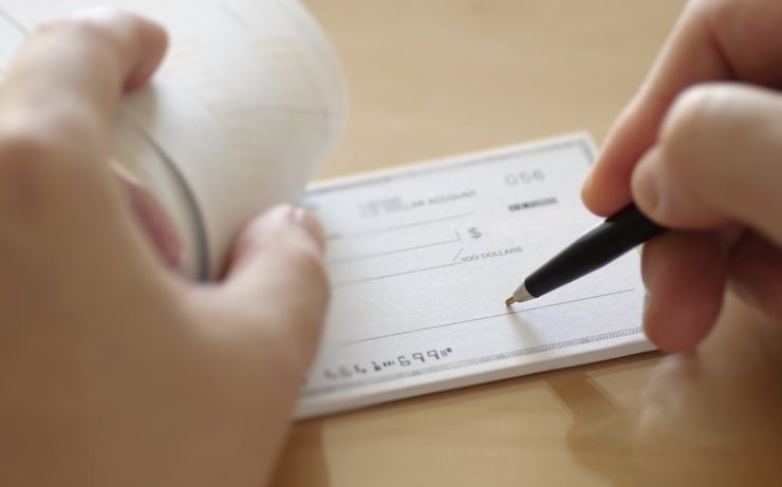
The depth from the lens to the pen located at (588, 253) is 34 centimetres.
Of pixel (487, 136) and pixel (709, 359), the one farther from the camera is pixel (487, 136).
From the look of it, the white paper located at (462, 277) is 36 centimetres from the camera.
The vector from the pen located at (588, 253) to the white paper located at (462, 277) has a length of 4 centimetres.
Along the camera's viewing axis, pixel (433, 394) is 34 centimetres out.
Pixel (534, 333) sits 35 centimetres from the camera.
